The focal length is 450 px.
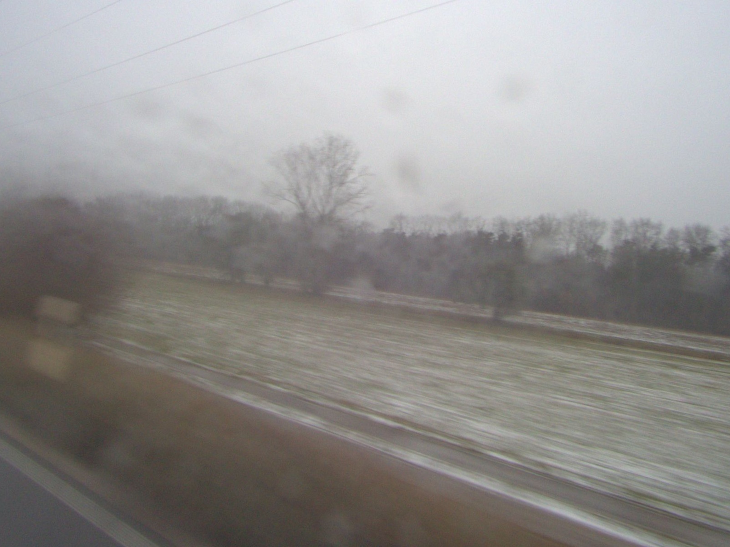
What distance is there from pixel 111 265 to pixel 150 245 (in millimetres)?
913

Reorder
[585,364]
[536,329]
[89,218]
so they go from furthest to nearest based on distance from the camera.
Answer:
[536,329]
[585,364]
[89,218]

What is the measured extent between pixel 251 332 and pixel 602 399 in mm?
20403

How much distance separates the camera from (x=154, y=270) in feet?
33.0

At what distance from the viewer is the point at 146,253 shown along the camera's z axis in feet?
34.2

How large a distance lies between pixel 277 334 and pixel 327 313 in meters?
17.8

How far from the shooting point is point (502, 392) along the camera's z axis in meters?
19.4

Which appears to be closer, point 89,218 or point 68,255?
point 68,255

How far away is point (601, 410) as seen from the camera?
724 inches

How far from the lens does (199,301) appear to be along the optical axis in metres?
46.0

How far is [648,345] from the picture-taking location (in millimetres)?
48281

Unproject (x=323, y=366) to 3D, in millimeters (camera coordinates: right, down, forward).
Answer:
(-1954, 4182, 20987)

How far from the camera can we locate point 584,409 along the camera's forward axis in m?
18.1

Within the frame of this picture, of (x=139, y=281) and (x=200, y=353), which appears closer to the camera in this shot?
(x=139, y=281)

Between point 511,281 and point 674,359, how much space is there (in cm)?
1836

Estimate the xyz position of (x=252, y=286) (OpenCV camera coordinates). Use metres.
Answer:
(-17.88, 2.04, 72.34)

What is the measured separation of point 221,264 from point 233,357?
53104 mm

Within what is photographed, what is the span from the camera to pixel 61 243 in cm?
958

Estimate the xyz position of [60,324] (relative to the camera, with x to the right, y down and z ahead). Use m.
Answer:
(-3.23, 0.53, 4.84)

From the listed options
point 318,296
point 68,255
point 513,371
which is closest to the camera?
point 68,255

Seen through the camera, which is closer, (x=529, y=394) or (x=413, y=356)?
(x=529, y=394)

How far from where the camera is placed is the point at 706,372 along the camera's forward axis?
3466 cm

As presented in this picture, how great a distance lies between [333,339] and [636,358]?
2745 centimetres
